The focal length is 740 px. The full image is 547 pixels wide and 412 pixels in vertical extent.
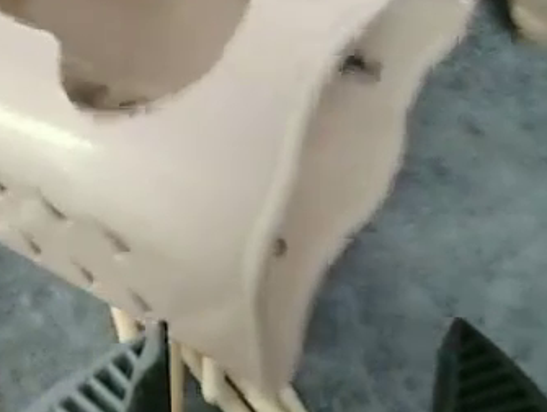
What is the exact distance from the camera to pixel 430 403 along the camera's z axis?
172mm

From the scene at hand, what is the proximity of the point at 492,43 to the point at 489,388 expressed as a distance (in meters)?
0.13

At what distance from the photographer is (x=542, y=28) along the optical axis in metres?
0.21

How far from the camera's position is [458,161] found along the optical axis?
0.20 metres

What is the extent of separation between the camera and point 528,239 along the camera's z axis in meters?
0.19

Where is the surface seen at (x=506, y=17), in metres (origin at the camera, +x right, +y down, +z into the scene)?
(0.066, -0.053, 0.211)

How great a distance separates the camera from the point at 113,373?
10.9cm

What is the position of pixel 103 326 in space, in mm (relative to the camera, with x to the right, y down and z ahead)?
(-43, 31, 186)

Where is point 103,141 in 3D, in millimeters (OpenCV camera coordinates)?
(-27, -10, 117)

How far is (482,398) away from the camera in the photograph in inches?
4.16

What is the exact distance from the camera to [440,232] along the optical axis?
0.19m

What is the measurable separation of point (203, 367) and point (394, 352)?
1.84 inches

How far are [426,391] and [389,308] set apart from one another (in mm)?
22

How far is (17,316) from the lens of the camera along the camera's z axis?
0.619 ft

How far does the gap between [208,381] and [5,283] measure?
0.06m

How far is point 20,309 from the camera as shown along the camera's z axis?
0.622ft
